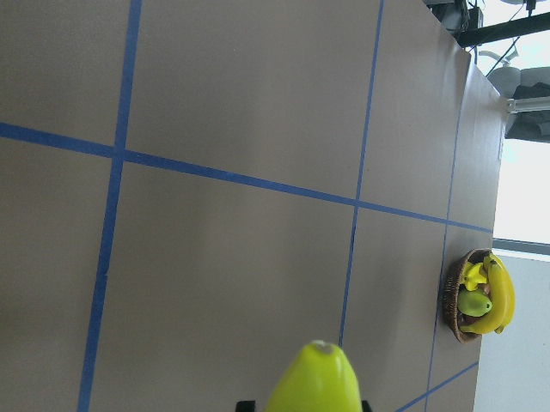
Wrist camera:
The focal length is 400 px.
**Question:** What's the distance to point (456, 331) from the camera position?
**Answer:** The camera is 92.1 centimetres from point (456, 331).

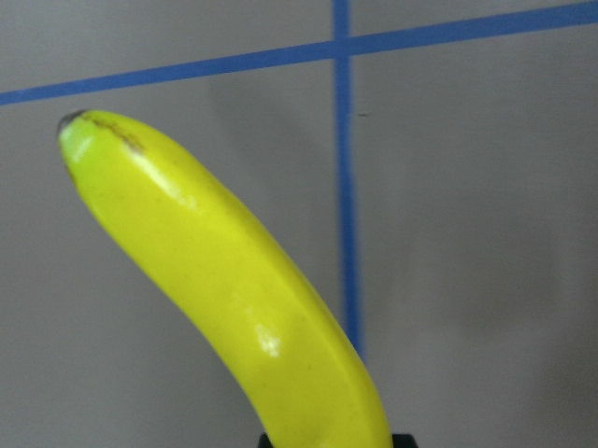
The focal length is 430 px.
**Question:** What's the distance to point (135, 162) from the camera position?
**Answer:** The camera is 12.6 centimetres from point (135, 162).

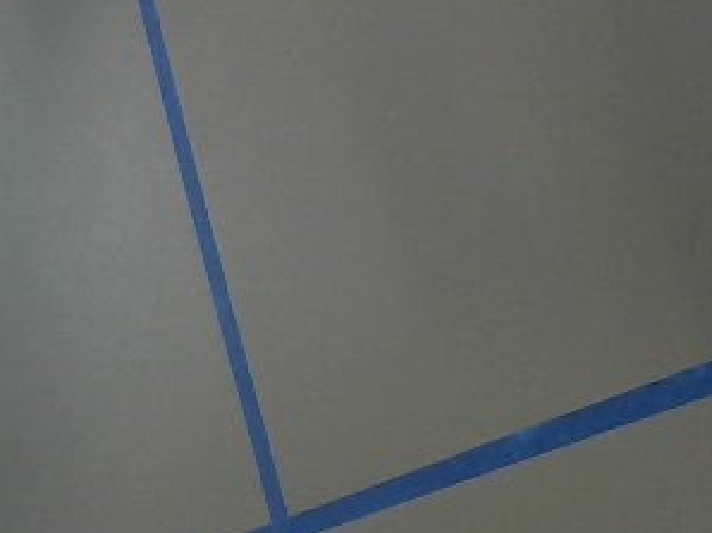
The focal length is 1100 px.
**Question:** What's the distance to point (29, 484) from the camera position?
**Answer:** The camera is 57.4 centimetres from point (29, 484).

